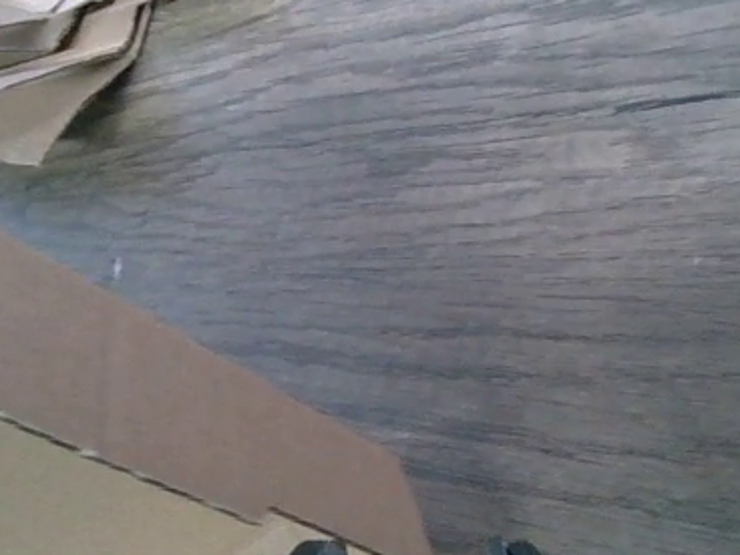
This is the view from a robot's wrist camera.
[request] In this picture, how far from the camera is the point at (389, 105) in centimetres?
[reply] ~22.4 centimetres
[request] Which is nearest the camera out of the point at (385, 131) and the point at (648, 399)?
[reply] the point at (648, 399)
[request] How much distance separates the camera from the point at (624, 238) in centimetres?
[reply] ~16.7 centimetres
